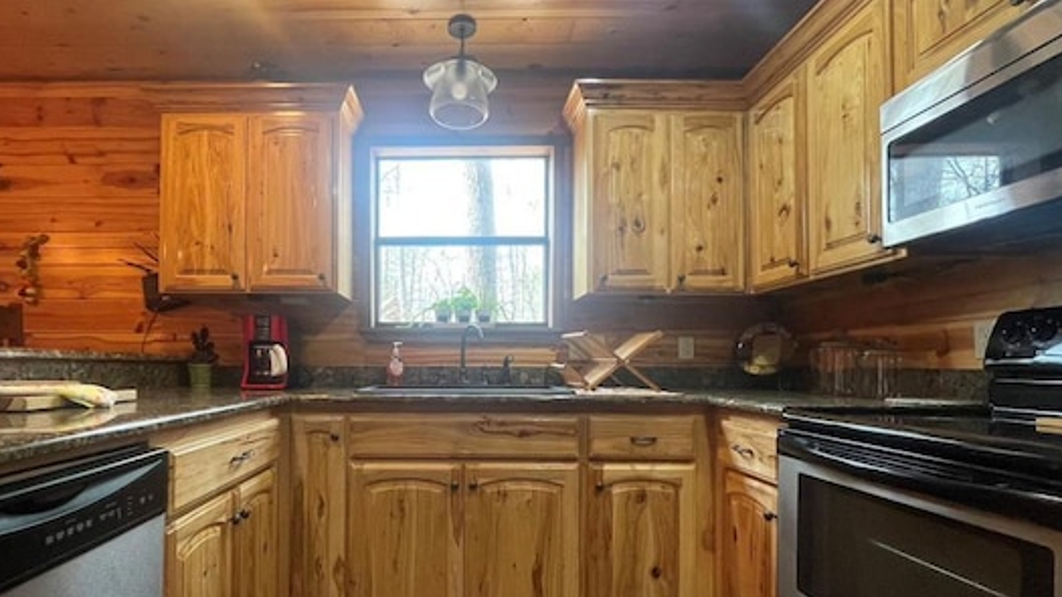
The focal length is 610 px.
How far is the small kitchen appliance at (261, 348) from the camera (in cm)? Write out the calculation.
Edge pixels: (264, 314), (264, 391)
Real size ≈ 32.2 cm
Apparent size = 391 − 314 = 77 px
Depth = focal length × real size / apparent size = 610 × 32.2 / 77 = 255.1 cm
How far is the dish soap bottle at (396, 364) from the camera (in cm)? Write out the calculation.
Edge pixels: (395, 341), (395, 386)
Real size ≈ 20.5 cm
Apparent size = 386 − 341 = 45 px
Depth = focal length × real size / apparent size = 610 × 20.5 / 45 = 277.9 cm
